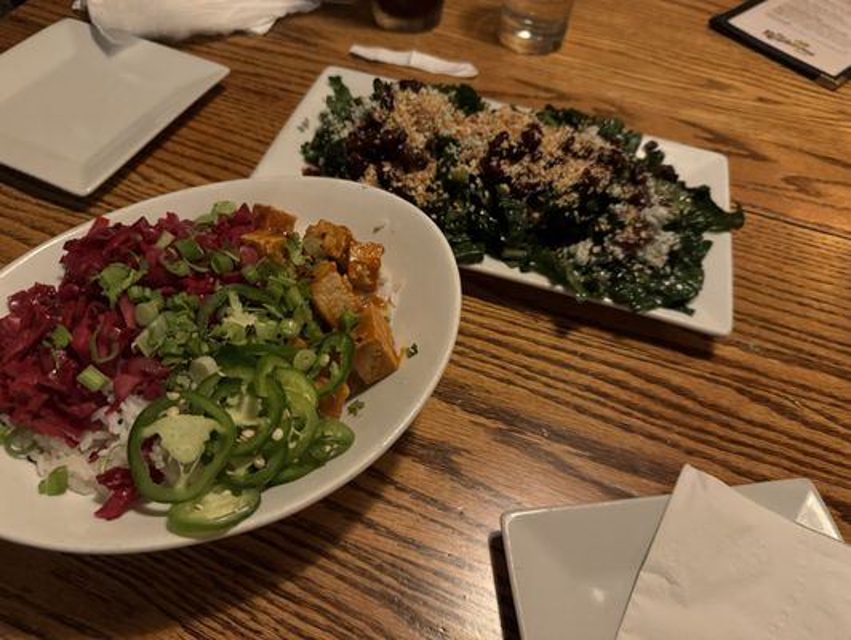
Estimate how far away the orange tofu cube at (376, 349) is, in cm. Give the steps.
Edge pixels: (362, 306), (384, 378)
Physical span ≈ 3.6 cm
Span in pixels = √((384 - 362)² + (378 - 306)²) = 75 px
Focal length ≈ 680 px
Distance = focal length · physical span / span in pixels = 680 · 3.6 / 75 = 32.6 cm
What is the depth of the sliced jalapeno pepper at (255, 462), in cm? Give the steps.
Edge pixels: (224, 479), (291, 426)
Physical span ≈ 3.4 cm
Span in pixels = √((291 - 224)² + (479 - 426)²) = 85 px
Distance = focal length · physical span / span in pixels = 680 · 3.4 / 85 = 27.2 cm
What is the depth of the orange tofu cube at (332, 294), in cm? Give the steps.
Edge pixels: (317, 264), (354, 314)
Physical span ≈ 3.1 cm
Span in pixels = √((354 - 317)² + (314 - 264)²) = 62 px
Distance = focal length · physical span / span in pixels = 680 · 3.1 / 62 = 34.0 cm
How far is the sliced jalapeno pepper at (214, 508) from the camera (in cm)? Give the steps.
Edge pixels: (170, 531), (259, 492)
Physical span ≈ 3.8 cm
Span in pixels = √((259 - 170)² + (531 - 492)²) = 97 px
Distance = focal length · physical span / span in pixels = 680 · 3.8 / 97 = 26.6 cm
